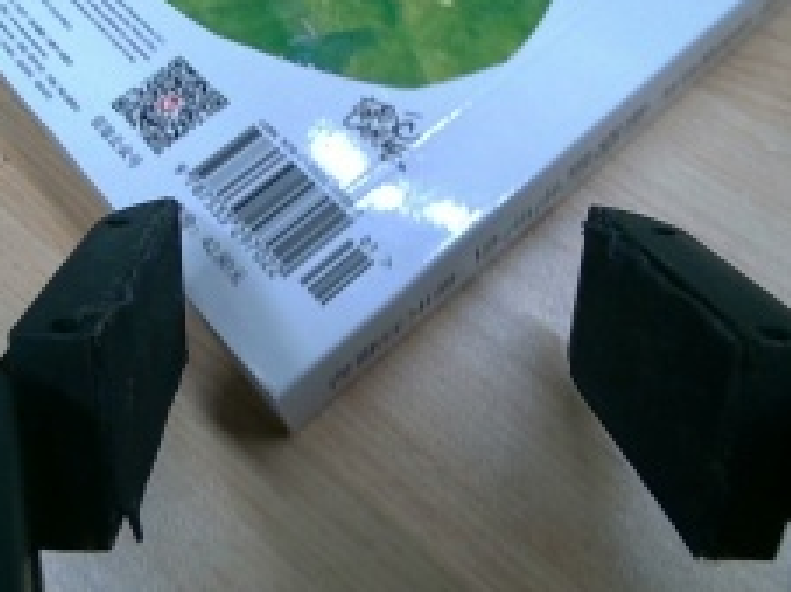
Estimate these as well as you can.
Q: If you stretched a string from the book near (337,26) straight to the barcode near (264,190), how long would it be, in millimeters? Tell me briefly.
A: Taking depth into account, the book near (337,26) and the barcode near (264,190) are 34 mm apart.
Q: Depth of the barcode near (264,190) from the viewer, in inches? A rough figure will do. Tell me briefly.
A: The camera is separated from the barcode near (264,190) by 5 in.
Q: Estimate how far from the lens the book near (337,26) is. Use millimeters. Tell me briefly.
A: Measured from the camera, the book near (337,26) is 128 mm away.
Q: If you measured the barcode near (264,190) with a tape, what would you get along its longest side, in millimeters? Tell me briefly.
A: Measured end to end, the barcode near (264,190) is approximately 20 mm.
